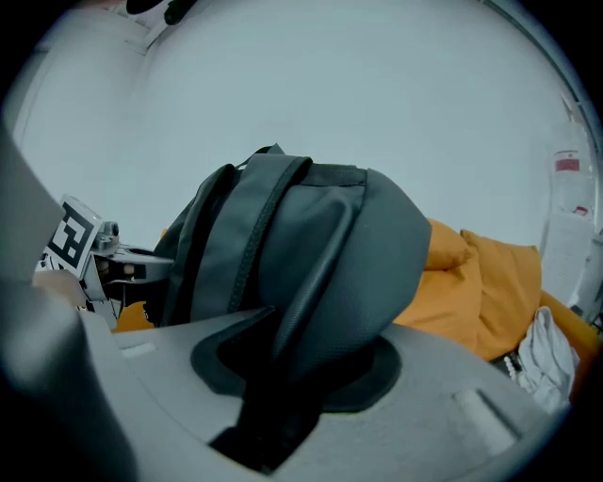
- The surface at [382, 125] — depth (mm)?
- 341 mm
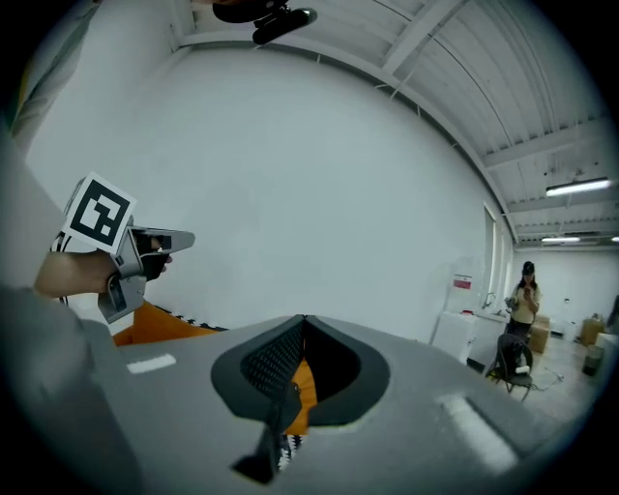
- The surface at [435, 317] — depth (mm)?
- 890 mm
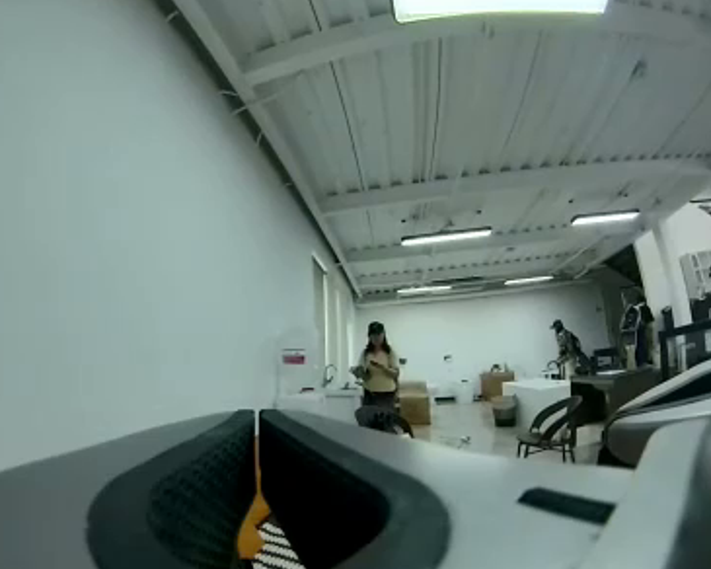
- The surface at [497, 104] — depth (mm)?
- 2155 mm
